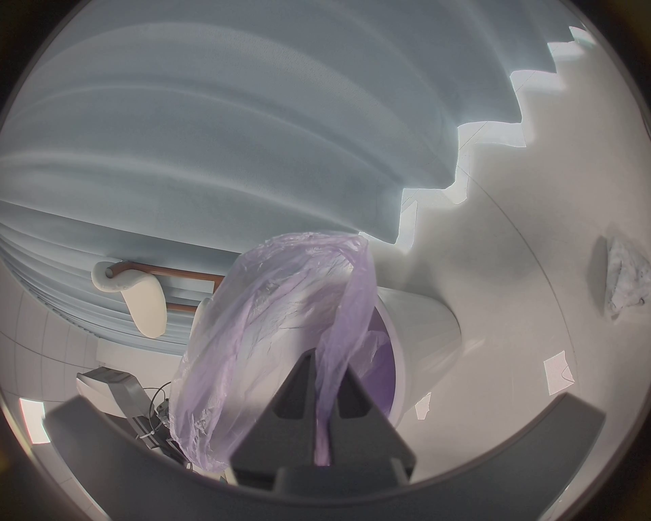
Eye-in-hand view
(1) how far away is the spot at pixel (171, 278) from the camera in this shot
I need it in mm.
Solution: Around 512 mm.
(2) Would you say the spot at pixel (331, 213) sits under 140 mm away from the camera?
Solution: no
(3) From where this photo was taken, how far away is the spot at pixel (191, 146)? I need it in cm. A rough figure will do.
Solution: I'd say 18 cm.
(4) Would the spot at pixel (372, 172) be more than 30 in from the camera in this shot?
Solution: no
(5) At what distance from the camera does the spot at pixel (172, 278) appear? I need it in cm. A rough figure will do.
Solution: Looks like 51 cm.
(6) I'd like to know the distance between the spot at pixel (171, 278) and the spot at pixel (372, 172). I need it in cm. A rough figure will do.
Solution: Best guess: 72 cm.
